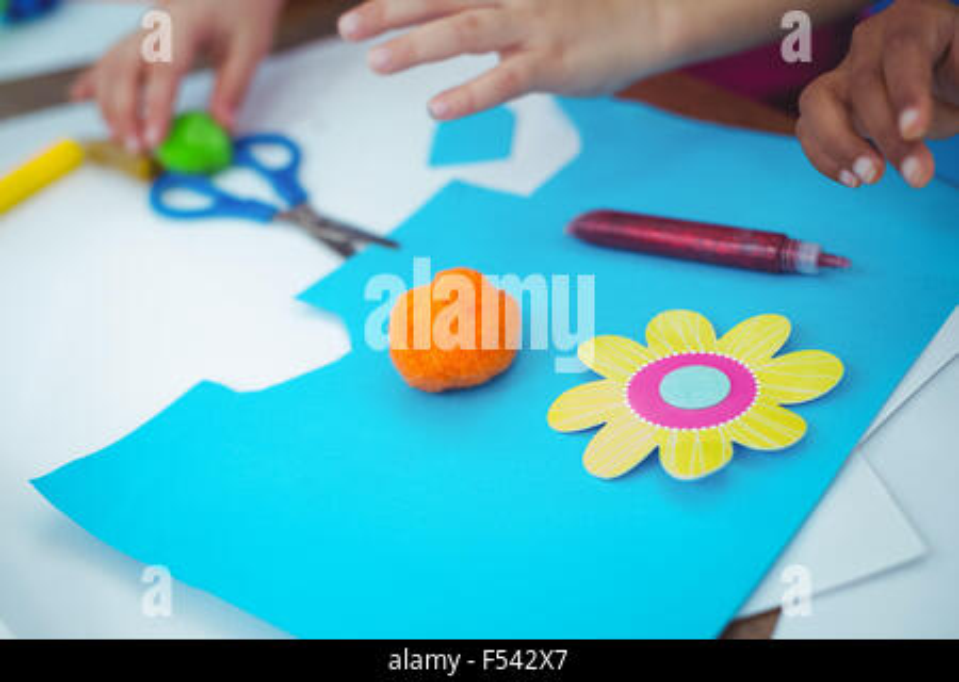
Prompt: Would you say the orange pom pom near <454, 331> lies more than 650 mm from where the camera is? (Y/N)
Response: N

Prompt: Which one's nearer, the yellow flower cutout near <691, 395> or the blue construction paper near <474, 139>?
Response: the yellow flower cutout

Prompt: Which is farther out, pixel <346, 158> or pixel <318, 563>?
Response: pixel <346, 158>

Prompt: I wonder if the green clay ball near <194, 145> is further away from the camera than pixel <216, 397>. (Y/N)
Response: Y

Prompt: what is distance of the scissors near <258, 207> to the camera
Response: approx. 629 mm

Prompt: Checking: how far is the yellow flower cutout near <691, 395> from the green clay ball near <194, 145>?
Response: approx. 280 mm

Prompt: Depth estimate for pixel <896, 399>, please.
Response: approx. 497 mm

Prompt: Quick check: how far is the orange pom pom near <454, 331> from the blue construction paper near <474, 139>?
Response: approx. 183 mm

